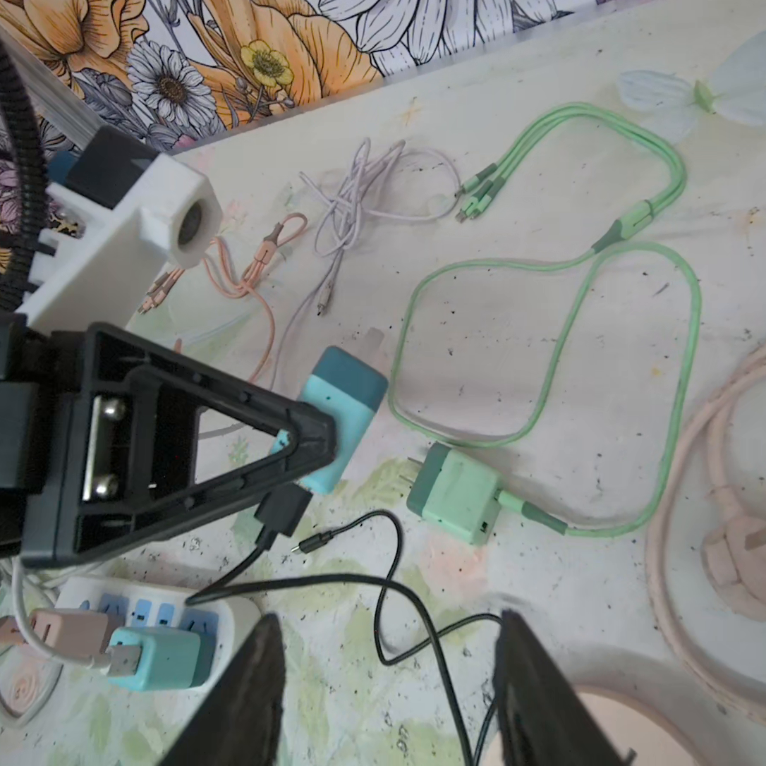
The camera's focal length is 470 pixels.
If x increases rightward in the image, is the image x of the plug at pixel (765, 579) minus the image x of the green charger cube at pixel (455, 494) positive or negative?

positive

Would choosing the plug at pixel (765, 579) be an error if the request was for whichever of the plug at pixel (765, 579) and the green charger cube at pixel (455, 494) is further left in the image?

yes

